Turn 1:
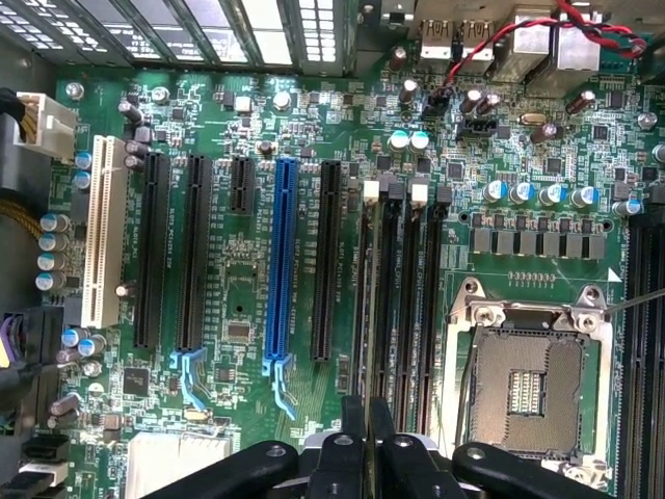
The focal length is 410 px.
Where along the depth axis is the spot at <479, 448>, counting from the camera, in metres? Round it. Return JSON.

{"answer_m": 0.10}

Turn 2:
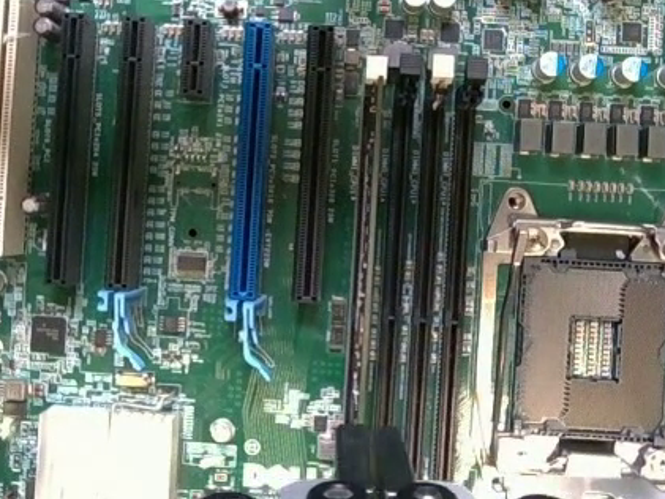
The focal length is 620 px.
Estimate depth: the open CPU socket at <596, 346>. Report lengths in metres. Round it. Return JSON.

{"answer_m": 0.21}

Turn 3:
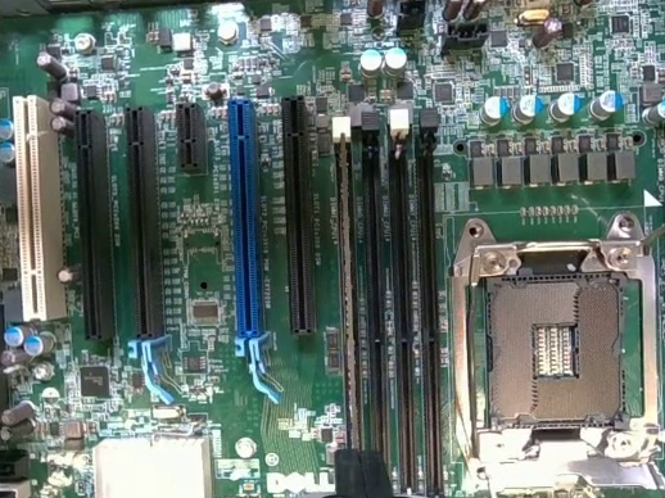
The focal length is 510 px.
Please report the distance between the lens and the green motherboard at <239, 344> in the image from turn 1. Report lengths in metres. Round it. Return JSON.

{"answer_m": 0.19}

